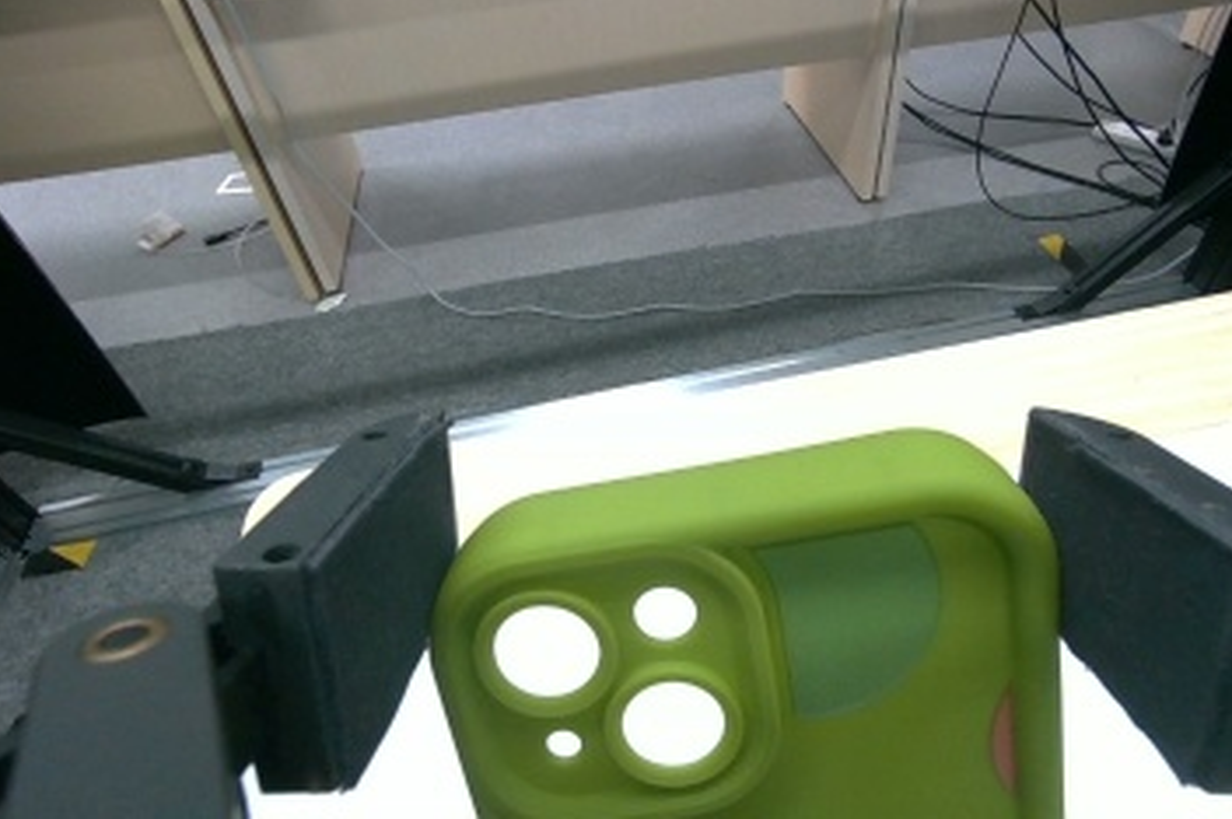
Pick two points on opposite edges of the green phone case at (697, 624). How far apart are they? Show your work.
True span ≈ 7.2 cm
Edge pixels: (435, 624), (1055, 624)
Span in the image = 1055 − 435 = 620 px
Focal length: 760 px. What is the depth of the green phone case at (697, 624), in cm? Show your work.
Distance from the camera = focal length × true span / span in the image = 760 × 7.2 / 620 = 8.8 cm
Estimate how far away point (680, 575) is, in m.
0.09
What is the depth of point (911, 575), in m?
0.09
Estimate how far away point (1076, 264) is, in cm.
148.6
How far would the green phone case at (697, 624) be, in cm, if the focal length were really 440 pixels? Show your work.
Distance from the camera = focal length × true span / span in the image = 440 × 7.2 / 620 = 5.1 cm
